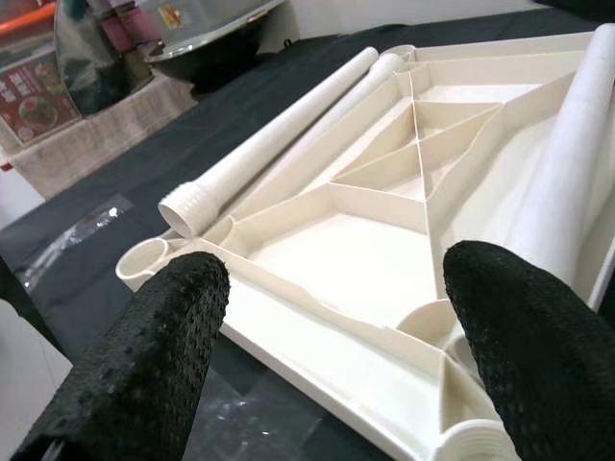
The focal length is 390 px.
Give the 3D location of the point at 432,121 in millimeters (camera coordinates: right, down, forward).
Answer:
(129, -116, 418)

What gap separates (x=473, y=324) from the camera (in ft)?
0.286

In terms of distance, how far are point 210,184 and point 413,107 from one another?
23.5 centimetres

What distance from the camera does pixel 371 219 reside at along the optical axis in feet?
1.092

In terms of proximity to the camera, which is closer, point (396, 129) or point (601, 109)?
point (601, 109)

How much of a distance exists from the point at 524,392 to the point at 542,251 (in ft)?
0.463

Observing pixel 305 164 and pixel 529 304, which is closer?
pixel 529 304

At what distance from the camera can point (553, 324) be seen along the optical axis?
0.065 m

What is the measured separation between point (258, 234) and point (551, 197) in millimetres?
236

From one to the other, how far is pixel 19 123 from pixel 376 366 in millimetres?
1199

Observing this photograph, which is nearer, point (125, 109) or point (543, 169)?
point (543, 169)

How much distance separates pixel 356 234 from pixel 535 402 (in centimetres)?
26.0

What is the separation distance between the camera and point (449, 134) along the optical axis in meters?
0.348

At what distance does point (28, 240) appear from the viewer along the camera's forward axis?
0.573 meters

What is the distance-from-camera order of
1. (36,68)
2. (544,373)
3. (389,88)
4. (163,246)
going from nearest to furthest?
(544,373), (163,246), (389,88), (36,68)

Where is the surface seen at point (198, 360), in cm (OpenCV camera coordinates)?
(-2.4, 2.8, 8.2)

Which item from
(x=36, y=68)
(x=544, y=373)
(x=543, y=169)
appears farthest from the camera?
(x=36, y=68)

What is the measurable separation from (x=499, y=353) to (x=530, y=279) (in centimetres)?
1.6

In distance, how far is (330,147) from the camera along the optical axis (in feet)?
1.425

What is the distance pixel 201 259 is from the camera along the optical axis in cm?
9.4

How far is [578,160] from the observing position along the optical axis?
230mm

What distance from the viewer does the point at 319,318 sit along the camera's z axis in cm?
25.9

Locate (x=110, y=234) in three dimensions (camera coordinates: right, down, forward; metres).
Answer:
(-0.264, 0.008, 0.500)
